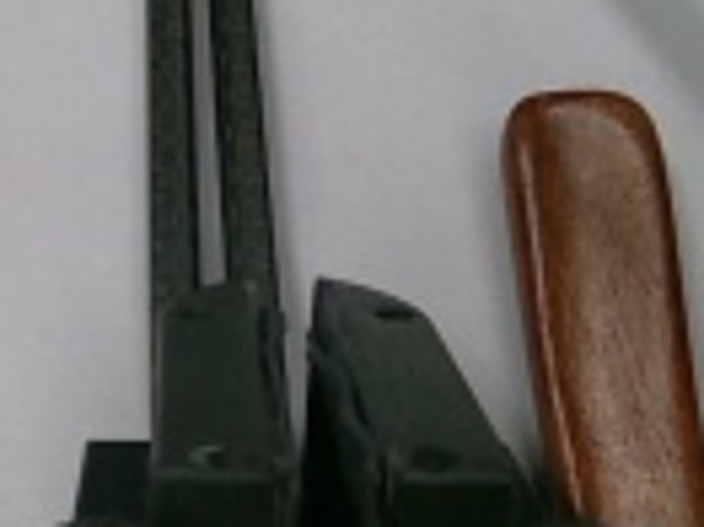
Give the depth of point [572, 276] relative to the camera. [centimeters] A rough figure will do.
12 centimeters
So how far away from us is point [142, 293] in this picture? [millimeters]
119 millimeters
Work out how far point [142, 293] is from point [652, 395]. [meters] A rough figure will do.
0.05 meters
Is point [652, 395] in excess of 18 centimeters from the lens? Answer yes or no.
No
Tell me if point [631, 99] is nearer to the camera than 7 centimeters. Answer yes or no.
No
